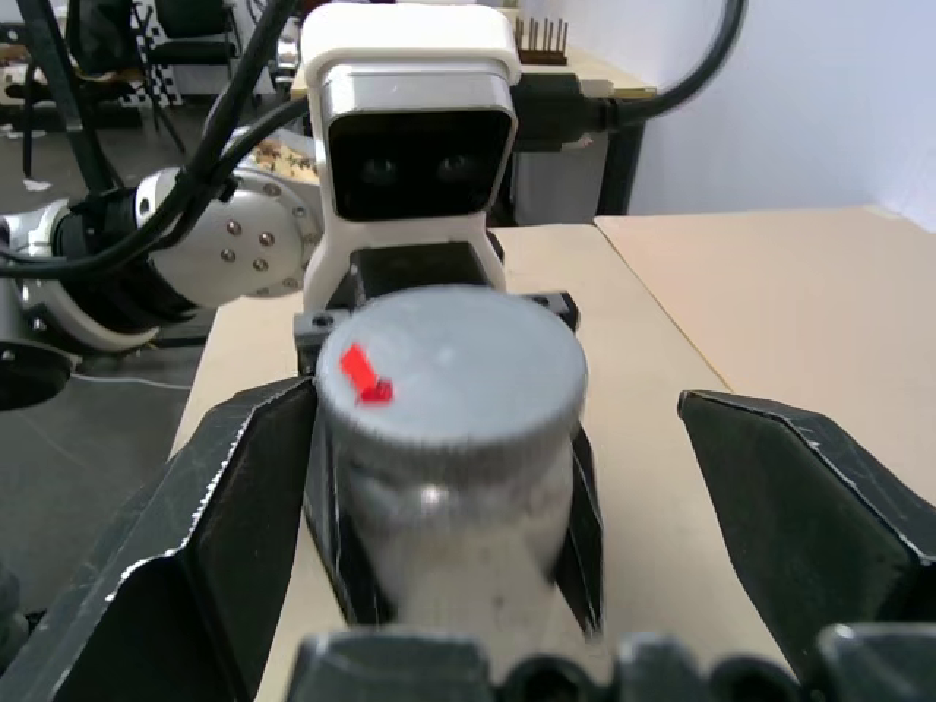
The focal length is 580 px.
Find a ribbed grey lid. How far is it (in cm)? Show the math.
Location: (486, 372)
Edge pixels: (318, 383), (585, 383)
Apparent size = 585 - 318 = 267 px
Real size: about 4.3 cm
Distance from the camera = focal length * real size / apparent size = 580 * 4.3 / 267 = 9.3 cm
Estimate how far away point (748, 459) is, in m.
0.083
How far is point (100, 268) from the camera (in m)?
0.205
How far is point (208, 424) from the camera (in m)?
0.073
